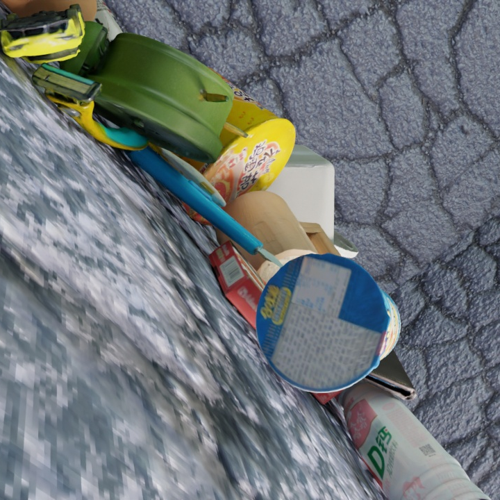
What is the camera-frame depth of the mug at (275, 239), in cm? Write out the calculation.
Edges: (241, 254), (317, 223)
Physical span parallel to the image plane ≈ 8.3 cm
Apparent span = √((317 − 241)² + (254 − 223)²) = 82 px
Focal length ≈ 640 px
Distance = focal length × physical span / apparent span = 640 × 8.3 / 82 = 64.8 cm
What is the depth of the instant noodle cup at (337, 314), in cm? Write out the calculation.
Edges: (256, 323), (400, 323)
Physical span parallel to the image plane ≈ 11.1 cm
Apparent span = 400 − 256 = 144 px
Distance = focal length × physical span / apparent span = 640 × 11.1 / 144 = 49.3 cm
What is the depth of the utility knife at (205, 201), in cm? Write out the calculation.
Edges: (134, 151), (282, 267)
Physical span parallel to the image plane ≈ 15.9 cm
Apparent span = √((282 − 134)² + (267 − 151)²) = 188 px
Distance = focal length × physical span / apparent span = 640 × 15.9 / 188 = 54.1 cm
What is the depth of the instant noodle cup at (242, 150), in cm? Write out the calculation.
Edges: (281, 118), (226, 202)
Physical span parallel to the image plane ≈ 10.3 cm
Apparent span = √((281 − 226)² + (202 − 118)²) = 100 px
Distance = focal length × physical span / apparent span = 640 × 10.3 / 100 = 65.9 cm
